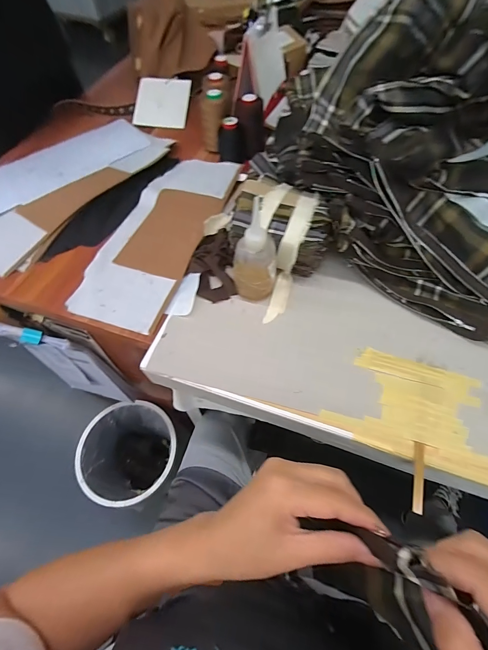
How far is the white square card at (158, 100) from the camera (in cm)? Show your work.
Edge pixels: (135, 103), (189, 103)
Actual size ≈ 13.8 cm
Apparent size = 189 − 135 = 54 px
Focal length ≈ 320 px
Distance from the camera = focal length × actual size / apparent size = 320 × 13.8 / 54 = 81.8 cm
